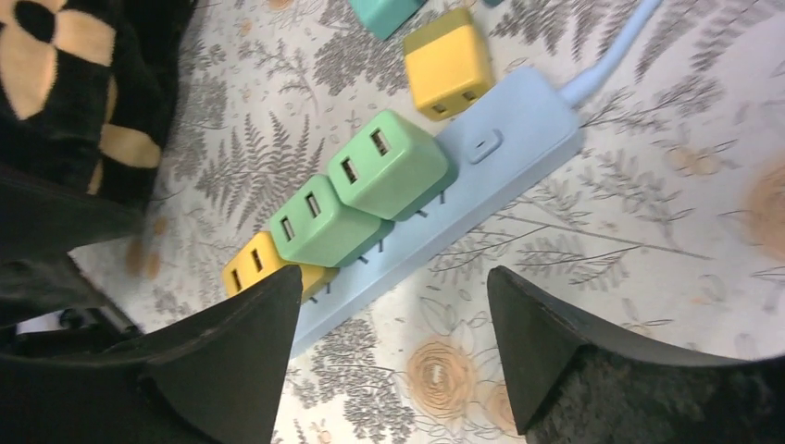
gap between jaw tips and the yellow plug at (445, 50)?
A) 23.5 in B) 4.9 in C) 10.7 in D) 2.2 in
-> B
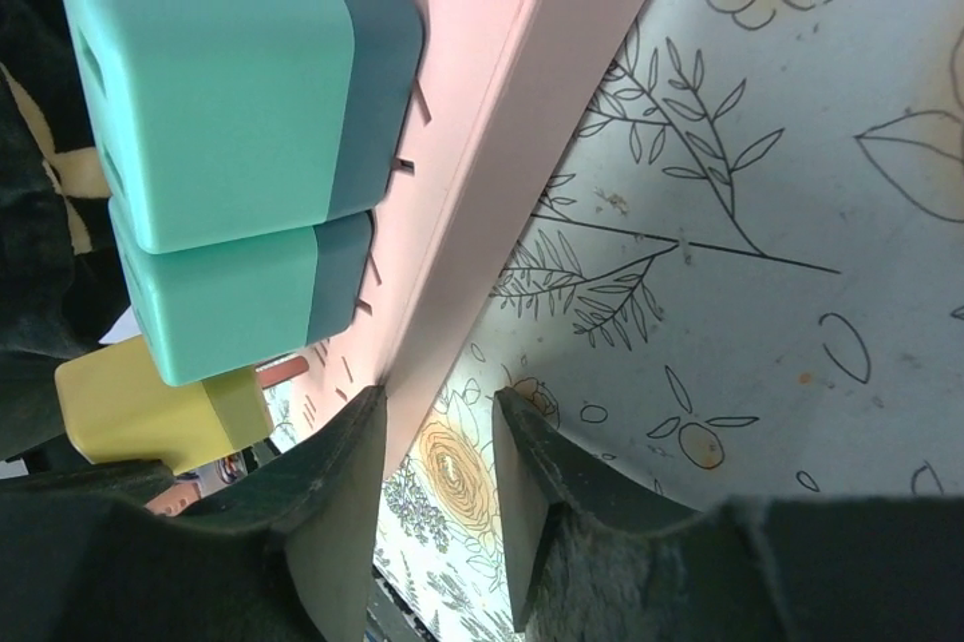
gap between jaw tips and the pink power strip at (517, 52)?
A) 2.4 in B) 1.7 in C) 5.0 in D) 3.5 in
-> D
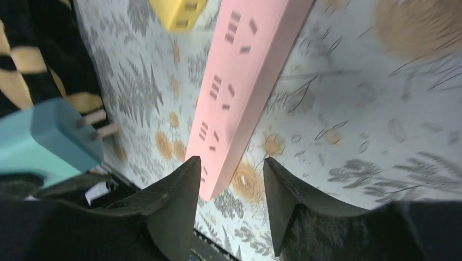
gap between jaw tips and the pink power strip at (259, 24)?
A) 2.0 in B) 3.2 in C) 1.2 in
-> B
